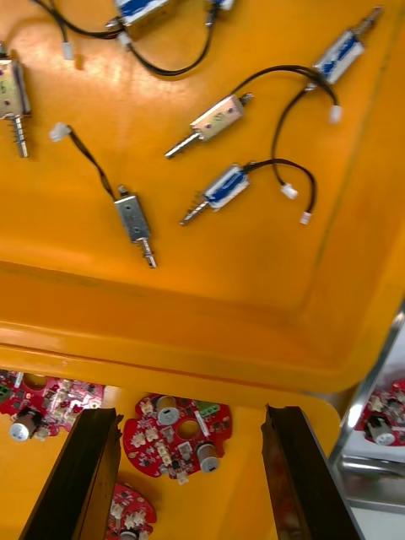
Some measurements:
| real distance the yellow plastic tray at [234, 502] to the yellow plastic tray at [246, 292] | 20.9 cm |
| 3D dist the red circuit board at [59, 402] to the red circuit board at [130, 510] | 12.7 cm |
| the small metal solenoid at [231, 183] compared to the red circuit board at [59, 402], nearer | the small metal solenoid |
